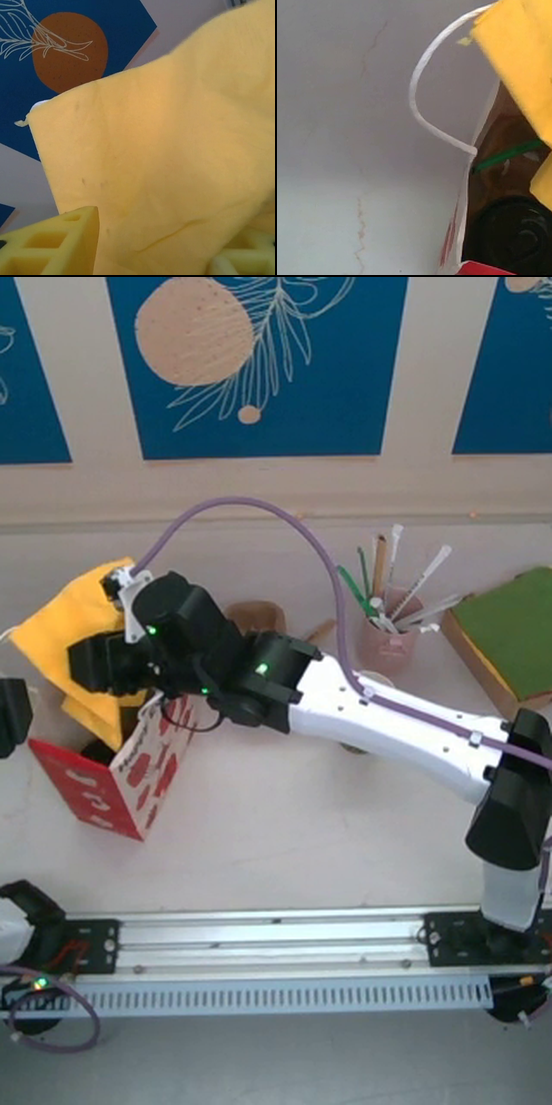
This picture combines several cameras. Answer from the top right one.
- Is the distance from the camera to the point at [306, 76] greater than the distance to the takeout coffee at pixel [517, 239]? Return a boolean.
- true
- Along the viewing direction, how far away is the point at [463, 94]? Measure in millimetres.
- 555 mm
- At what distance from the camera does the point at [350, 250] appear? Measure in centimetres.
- 48.7 cm
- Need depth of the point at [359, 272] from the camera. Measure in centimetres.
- 47.8 cm
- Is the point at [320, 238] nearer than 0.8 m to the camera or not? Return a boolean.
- true
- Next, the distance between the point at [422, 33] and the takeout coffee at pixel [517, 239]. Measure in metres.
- 0.336 m
